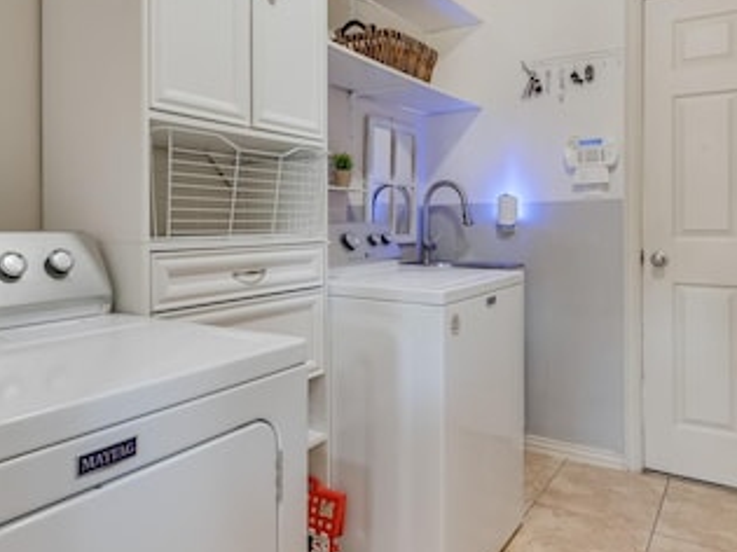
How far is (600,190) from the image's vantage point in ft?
8.20

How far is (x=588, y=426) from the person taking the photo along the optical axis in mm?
2656

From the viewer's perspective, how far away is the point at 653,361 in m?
2.52

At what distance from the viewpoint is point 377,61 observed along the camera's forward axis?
2051 millimetres

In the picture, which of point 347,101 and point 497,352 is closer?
point 497,352

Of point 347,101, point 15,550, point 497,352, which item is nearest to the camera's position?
point 15,550

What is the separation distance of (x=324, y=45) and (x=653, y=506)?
2.07 meters

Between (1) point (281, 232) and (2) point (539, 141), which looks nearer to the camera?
(1) point (281, 232)

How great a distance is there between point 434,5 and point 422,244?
3.69 ft

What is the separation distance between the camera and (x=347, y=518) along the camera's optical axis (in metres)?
1.80

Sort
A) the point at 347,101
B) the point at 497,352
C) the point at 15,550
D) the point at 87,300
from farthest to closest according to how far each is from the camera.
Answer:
1. the point at 347,101
2. the point at 497,352
3. the point at 87,300
4. the point at 15,550

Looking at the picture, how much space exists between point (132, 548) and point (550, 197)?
2.27 metres

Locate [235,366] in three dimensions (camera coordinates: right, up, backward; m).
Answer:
(-0.20, -0.13, -0.88)

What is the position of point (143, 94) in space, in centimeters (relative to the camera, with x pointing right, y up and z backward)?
(-47, 39, -116)

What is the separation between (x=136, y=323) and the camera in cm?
114

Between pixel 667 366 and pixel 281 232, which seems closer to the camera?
pixel 281 232

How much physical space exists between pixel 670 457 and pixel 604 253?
88 cm

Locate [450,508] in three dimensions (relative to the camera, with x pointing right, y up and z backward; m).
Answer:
(0.22, -0.62, -1.67)

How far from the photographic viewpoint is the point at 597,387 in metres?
2.62

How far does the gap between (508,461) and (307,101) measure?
1349 millimetres

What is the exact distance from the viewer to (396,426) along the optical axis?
166 centimetres

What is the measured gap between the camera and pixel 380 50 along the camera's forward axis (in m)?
2.09

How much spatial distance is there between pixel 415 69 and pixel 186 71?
1.27 meters
